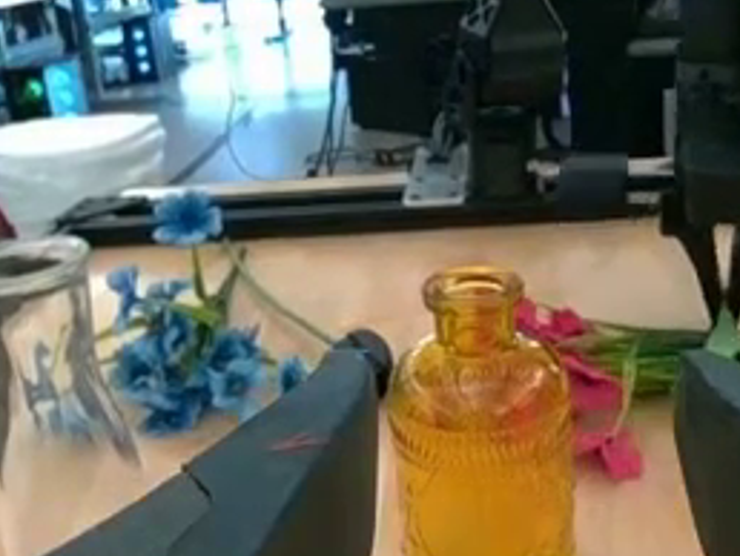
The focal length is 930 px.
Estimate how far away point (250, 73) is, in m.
5.138
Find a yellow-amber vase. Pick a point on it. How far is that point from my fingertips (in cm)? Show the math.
Where the fingertips would meet: at (538, 409), depth ≈ 11.0 cm
Yellow-amber vase: at (480, 399), depth ≈ 30.8 cm
Forward = object depth - fingertip depth = 30.8 - 11.0 = 19.8 cm
Right of the fingertips ≈ -0.1 cm
Down from the fingertips ≈ 3.1 cm
Straight-line distance = √(forward² + right² + down²) = √(19.8² + (-0.1)² + 3.1²) = 20.0 cm
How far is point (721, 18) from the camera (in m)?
0.455
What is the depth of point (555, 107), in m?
0.769
